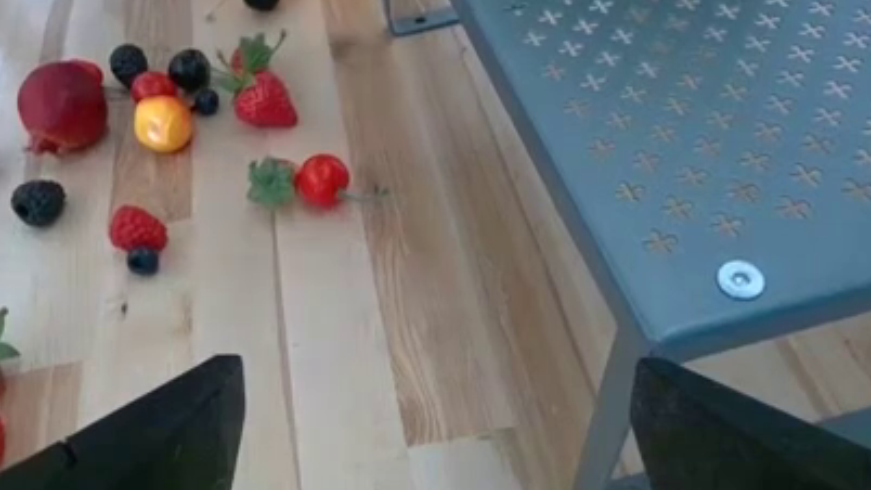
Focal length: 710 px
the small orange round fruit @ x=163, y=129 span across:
30 mm
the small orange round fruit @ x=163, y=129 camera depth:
381 mm
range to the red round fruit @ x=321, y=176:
347 mm
